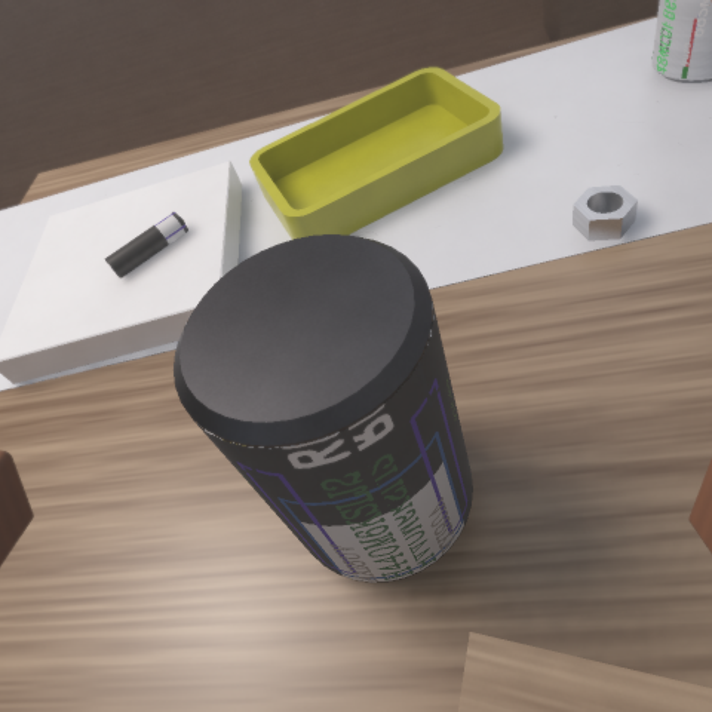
Operator: So how far away from us is the can @ (334,401) in this picture, in centimeters?
Robot: About 13.4 centimeters
Operator: how far forward along the approach axis is the box @ (106,306) relative to the finger tips
Answer in centimeters.
Robot: About 23.3 centimeters
Operator: The battery @ (147,245), left of the hand or right of it?
Robot: Left
Operator: Lateral offset direction of the nut @ (604,203) relative to the TCP: left or right?
Robot: Right
Operator: Does the tray @ (374,147) lie left or right of the jaws?
Robot: Right
